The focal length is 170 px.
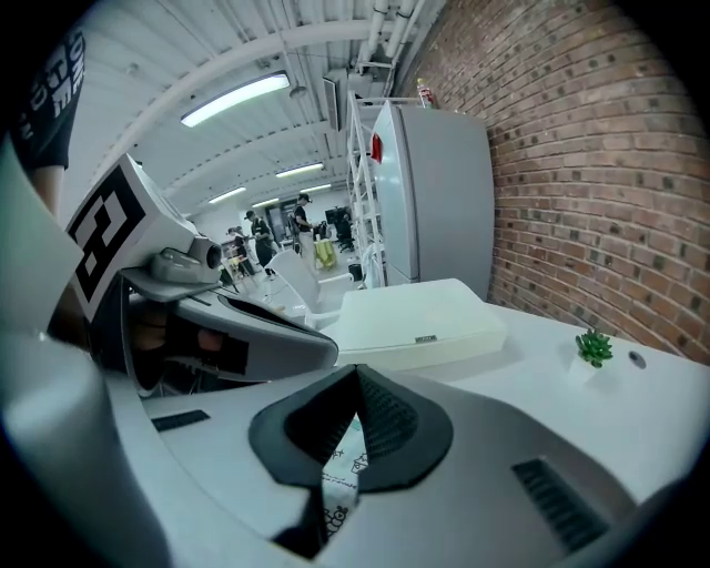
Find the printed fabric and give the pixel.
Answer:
(342,463)

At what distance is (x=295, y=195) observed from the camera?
404.0 cm

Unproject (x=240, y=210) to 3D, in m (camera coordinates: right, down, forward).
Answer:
(-3.240, -1.951, 3.892)

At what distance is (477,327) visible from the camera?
0.842 ft

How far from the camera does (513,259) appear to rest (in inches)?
29.24

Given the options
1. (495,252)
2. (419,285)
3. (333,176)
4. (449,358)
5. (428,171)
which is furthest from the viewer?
(333,176)

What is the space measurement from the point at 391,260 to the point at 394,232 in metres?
0.24

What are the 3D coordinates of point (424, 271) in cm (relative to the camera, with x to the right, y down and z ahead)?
(34.3, -4.9, 82.8)

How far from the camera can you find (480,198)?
0.72 meters

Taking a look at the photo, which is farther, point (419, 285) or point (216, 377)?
point (419, 285)

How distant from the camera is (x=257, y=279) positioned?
3596mm

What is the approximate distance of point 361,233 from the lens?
219.0cm

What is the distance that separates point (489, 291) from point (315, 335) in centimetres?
124.5

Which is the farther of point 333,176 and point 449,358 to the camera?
point 333,176

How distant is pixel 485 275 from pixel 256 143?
4.05 m

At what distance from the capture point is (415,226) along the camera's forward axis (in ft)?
2.44

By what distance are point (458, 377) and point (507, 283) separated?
93.7 centimetres

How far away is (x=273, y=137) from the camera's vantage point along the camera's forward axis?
7.727ft
